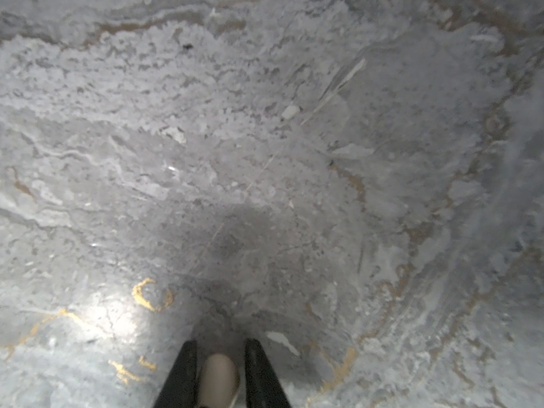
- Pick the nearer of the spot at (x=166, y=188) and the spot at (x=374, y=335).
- the spot at (x=166, y=188)
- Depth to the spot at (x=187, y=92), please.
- 3.3 inches
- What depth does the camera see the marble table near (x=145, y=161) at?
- 3.3 inches
